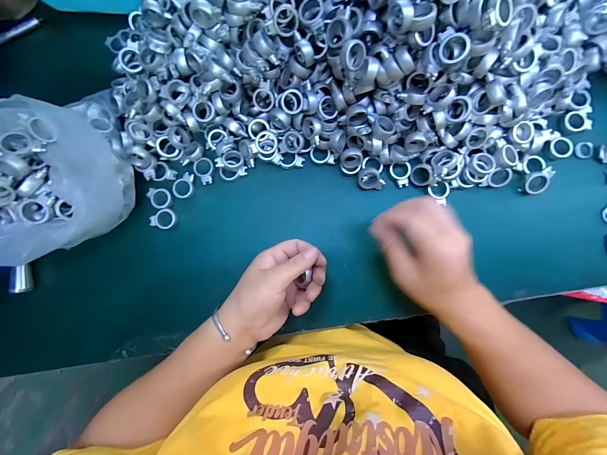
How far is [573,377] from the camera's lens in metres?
0.238

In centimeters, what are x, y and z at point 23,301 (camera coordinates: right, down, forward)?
(-37.2, 9.9, 35.0)

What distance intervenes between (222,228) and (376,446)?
0.274m

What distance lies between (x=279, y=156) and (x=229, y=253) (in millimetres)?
142

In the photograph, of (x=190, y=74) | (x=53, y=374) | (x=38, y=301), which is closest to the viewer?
(x=190, y=74)

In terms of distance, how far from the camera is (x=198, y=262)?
0.351m

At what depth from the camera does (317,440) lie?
7.08 inches

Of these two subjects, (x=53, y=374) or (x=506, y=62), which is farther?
(x=53, y=374)

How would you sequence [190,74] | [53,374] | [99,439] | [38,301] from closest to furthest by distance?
[99,439] → [190,74] → [38,301] → [53,374]

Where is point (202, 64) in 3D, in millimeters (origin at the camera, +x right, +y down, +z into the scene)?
(-110, -177, 287)

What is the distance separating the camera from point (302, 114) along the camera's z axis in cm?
31.1

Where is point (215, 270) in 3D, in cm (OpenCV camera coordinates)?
(-11.7, 5.7, 35.1)

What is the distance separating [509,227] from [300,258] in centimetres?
26.9

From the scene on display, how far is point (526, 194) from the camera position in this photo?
12.68 inches

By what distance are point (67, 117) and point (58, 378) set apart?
1.385 metres

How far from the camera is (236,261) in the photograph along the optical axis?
1.153 feet

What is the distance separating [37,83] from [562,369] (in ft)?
2.389

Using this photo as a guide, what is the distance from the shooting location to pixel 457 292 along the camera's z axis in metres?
0.239

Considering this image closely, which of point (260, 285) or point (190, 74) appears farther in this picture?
point (190, 74)

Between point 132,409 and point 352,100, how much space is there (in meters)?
0.388

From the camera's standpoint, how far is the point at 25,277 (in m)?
0.329

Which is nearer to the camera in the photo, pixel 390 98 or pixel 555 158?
pixel 390 98

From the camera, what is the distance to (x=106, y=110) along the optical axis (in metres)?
0.328
